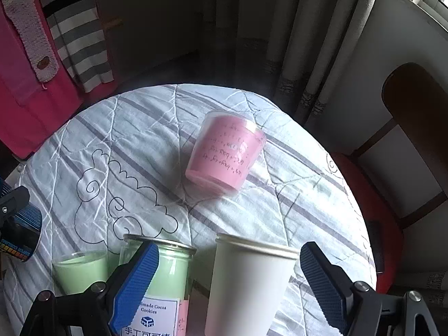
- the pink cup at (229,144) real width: 58 millimetres
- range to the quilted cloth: 229 millimetres
